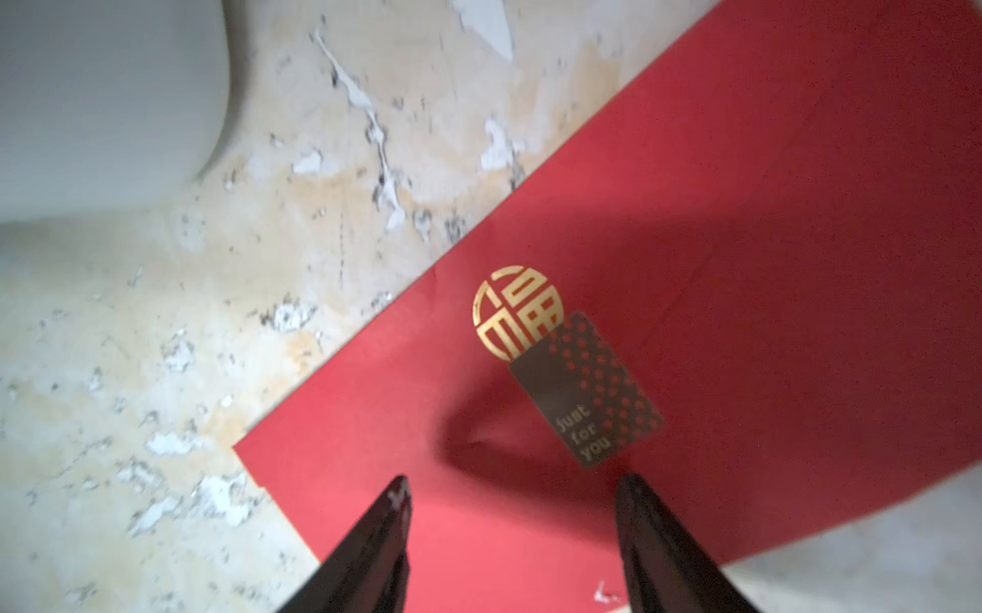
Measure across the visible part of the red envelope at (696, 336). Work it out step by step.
Physical size ≈ 11.4 cm
Edge pixels: (541, 167), (862, 517)
Apparent size = √((862 − 541)² + (517 − 167)²) = 475 px
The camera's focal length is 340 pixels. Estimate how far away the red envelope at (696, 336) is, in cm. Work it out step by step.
Depth = focal length × physical size ÷ apparent size = 340 × 11.4 ÷ 475 = 8.2 cm
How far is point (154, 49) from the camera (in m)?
0.080
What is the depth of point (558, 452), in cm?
9.9
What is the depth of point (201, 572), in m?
0.146
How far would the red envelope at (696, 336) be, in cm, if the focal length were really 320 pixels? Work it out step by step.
Depth = focal length × physical size ÷ apparent size = 320 × 11.4 ÷ 475 = 7.7 cm
